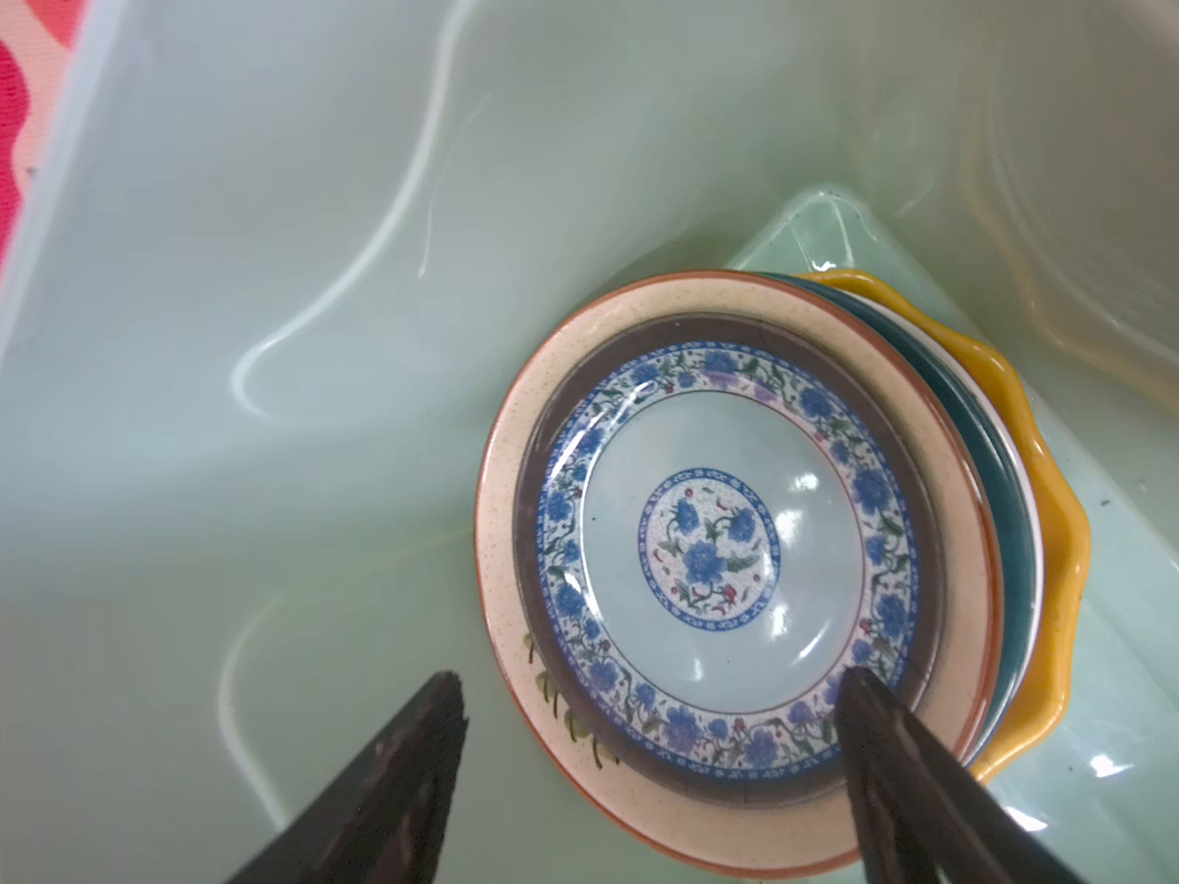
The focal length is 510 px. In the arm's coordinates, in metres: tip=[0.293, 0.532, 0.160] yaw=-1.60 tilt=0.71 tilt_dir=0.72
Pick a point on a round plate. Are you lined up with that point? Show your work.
Round plate: at (729, 548)
Spot straight below the gripper: (779, 571)
Offset right in the picture: about -0.018 m
Offset up in the picture: about 0.005 m
Picture right, in the arm's axes = (cos(yaw), sin(yaw)) = (cos(-1.60), sin(-1.60)) = (-0.029, -1.000)
Picture up, in the arm's axes = (-sin(yaw), cos(yaw)) = (1.000, -0.029)
Move = offset right * picture right + offset up * picture up = -0.018 * (-0.029, -1.000) + 0.005 * (1.000, -0.029) = (0.006, 0.018) m
Goal = tip + move = (0.293, 0.532) + (0.006, 0.018) = (0.299, 0.550) m
Length of the move = sqrt(0.006^2 + 0.018^2) = 0.019 m
Lined up (within 0.02 m)? 0.019 < 0.02, so yes
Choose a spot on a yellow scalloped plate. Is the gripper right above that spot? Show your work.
Yellow scalloped plate: at (1040, 704)
Spot straight below the gripper: (779, 571)
Offset right in the picture: about 0.073 m
Offset up in the picture: about -0.033 m
Picture right, in the arm's axes = (cos(yaw), sin(yaw)) = (cos(-1.60), sin(-1.60)) = (-0.029, -1.000)
Picture up, in the arm's axes = (-sin(yaw), cos(yaw)) = (1.000, -0.029)
Move = offset right * picture right + offset up * picture up = 0.073 * (-0.029, -1.000) + (-0.033) * (1.000, -0.029) = (-0.035, -0.072) m
Goal = tip + move = (0.293, 0.532) + (-0.035, -0.072) = (0.258, 0.460) m
Length of the move = sqrt((-0.035)^2 + (-0.072)^2) = 0.080 m
Lined up (within 0.02 m)? 0.080 >= 0.02, so no
